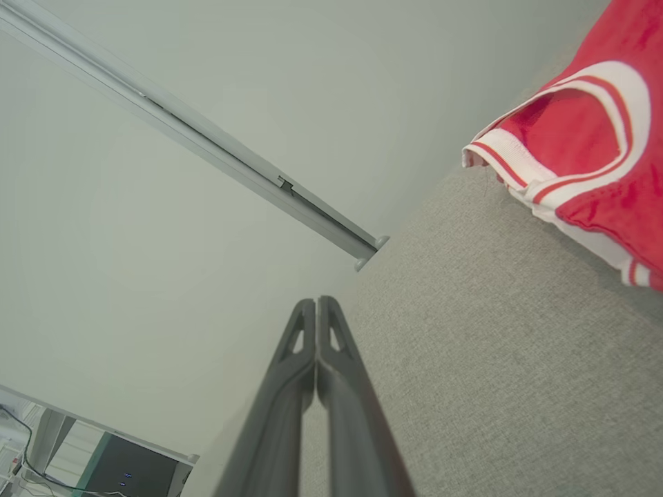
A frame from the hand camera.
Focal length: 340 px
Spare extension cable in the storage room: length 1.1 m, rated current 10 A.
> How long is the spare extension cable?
1.1 m
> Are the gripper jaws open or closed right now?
The gripper is closed, with its fingertips together.
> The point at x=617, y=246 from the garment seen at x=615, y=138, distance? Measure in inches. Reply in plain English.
2.5 inches
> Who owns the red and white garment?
I can't tell who owns it from the photo.
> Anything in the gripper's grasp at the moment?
No, there's nothing visible between the fingers.
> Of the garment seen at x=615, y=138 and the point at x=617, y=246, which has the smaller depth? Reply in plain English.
It's the point at x=617, y=246.
